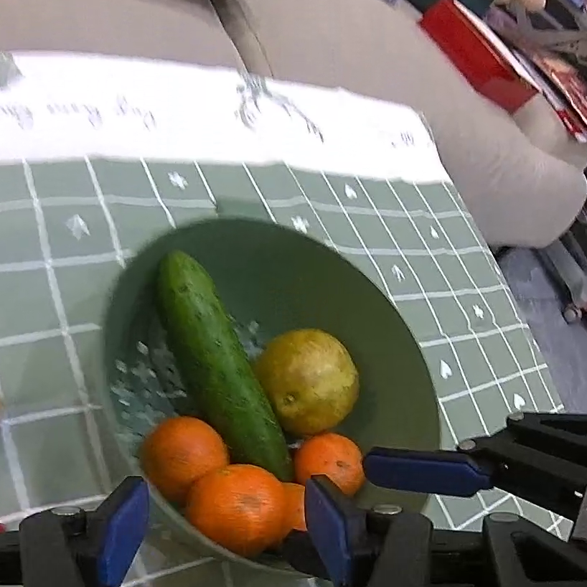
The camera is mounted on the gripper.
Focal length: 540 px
Does the orange at (x=238, y=501) measure more than 0.1 metres in width? (Y/N)
N.
Up or down in the image: which way must the orange at (x=238, y=501) move to reach the green bowl at (x=278, y=280)?
Up.
